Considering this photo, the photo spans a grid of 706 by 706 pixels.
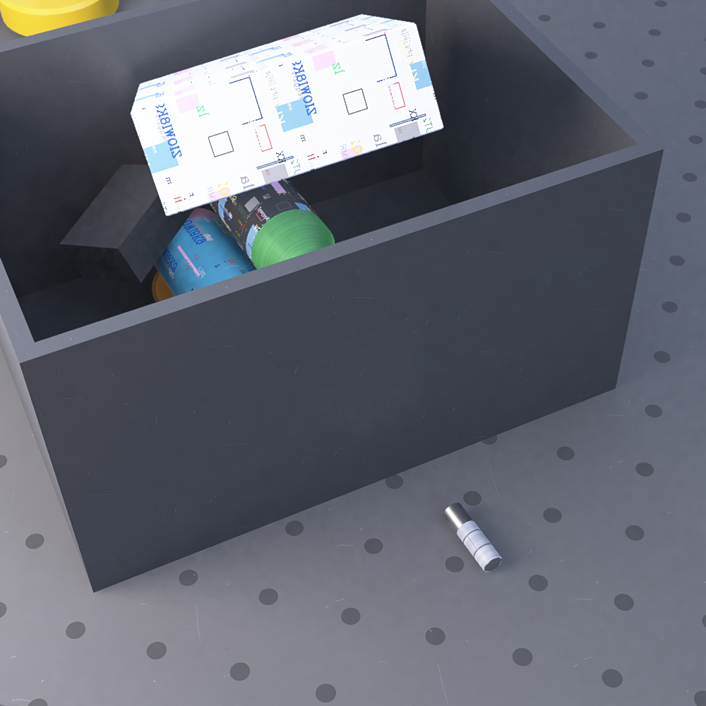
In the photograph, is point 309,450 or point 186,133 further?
point 309,450

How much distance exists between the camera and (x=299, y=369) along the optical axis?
29.23 inches

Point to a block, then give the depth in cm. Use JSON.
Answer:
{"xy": [123, 229], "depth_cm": 86.8}

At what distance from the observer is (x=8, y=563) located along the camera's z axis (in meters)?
0.820

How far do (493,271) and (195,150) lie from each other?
19.5 centimetres

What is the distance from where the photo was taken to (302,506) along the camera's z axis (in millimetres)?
840

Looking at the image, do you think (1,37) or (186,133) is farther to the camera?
(1,37)

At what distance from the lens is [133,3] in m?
1.291

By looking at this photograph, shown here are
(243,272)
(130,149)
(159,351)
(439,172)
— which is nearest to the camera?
(159,351)

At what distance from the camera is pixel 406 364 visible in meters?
0.784

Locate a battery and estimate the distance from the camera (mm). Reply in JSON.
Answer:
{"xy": [472, 537], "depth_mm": 809}

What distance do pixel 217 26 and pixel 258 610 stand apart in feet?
1.373

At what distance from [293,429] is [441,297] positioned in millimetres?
125

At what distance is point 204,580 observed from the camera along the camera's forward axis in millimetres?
807

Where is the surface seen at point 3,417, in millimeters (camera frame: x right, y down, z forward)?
(-256, 47, 906)

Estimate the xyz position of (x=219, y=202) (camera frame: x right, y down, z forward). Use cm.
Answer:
(-9.6, -10.8, 88.8)

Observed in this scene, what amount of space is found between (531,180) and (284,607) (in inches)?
12.22

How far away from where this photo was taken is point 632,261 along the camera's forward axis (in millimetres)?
816

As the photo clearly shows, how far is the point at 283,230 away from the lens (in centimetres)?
82.6
